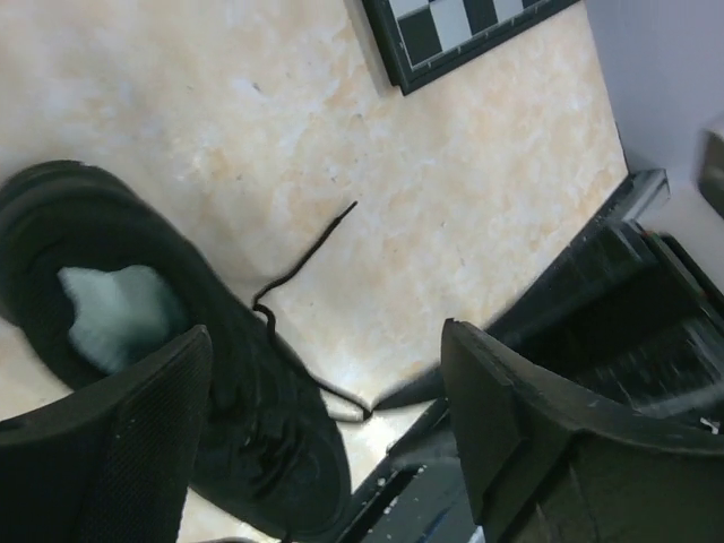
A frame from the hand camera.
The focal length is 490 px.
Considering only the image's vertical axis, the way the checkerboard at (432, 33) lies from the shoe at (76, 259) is up.
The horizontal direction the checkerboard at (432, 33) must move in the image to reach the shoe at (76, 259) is left.
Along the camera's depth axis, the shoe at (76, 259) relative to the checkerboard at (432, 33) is closer.
